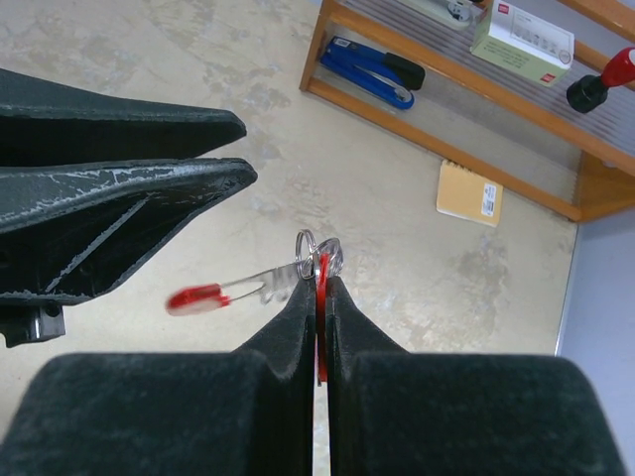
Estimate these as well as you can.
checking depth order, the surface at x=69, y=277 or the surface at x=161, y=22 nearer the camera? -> the surface at x=69, y=277
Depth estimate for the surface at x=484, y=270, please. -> 57.7 centimeters
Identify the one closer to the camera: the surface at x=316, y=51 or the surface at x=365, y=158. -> the surface at x=316, y=51
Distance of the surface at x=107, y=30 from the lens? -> 52.9 centimeters
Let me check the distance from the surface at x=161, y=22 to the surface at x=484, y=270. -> 59.1 centimeters
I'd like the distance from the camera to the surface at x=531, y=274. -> 59.4 centimeters
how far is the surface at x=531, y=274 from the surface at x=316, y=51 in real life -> 45.0 centimeters
